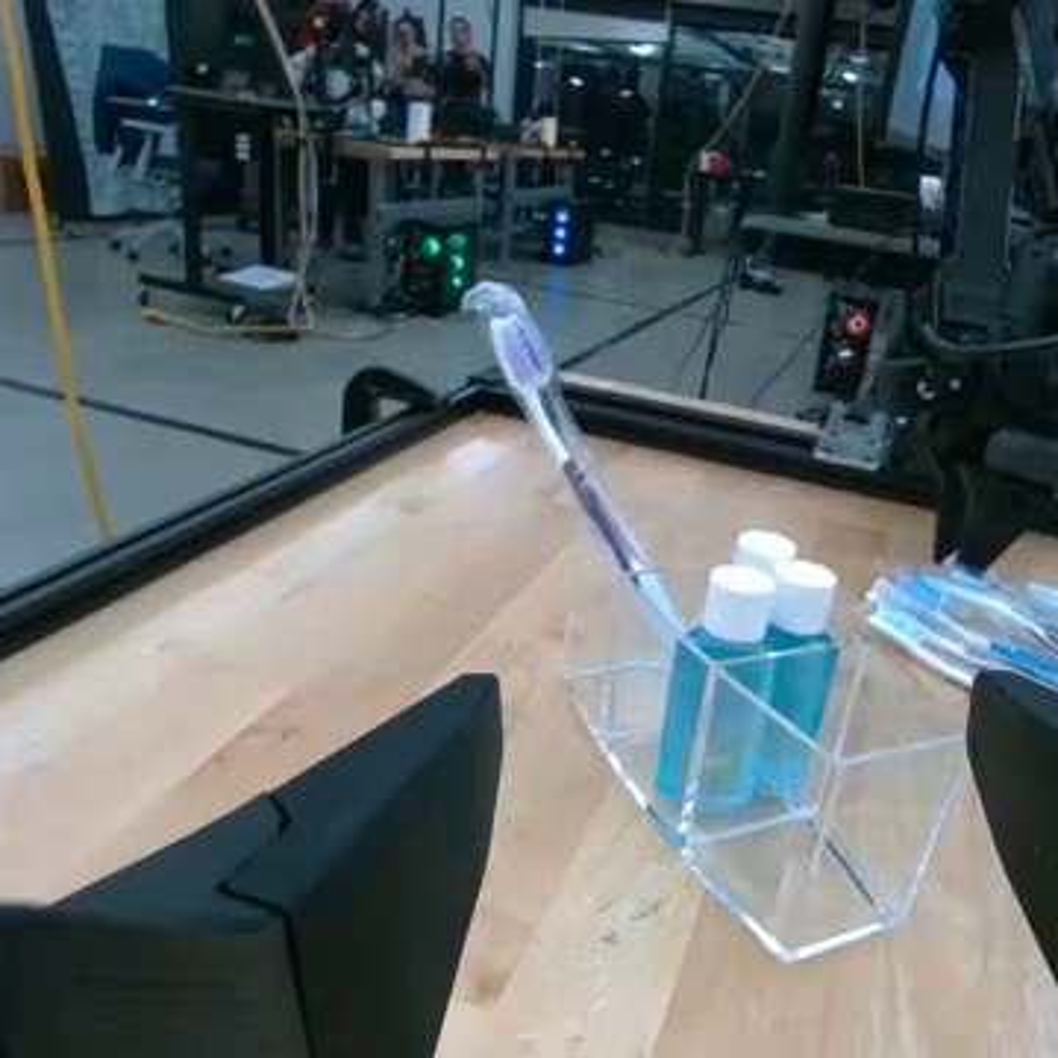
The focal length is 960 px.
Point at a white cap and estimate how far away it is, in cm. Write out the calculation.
Position in the image: (736, 615)
Edge pixels: (732, 642), (744, 570)
Size in the image = sqrt((744 - 732)^2 + (642 - 570)^2) = 73 px
Real size: about 2.5 cm
Depth = focal length * real size / size in the image = 960 * 2.5 / 73 = 32.9 cm
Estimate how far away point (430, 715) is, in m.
0.093
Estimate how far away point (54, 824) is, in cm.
30.2
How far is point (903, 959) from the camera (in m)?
0.298
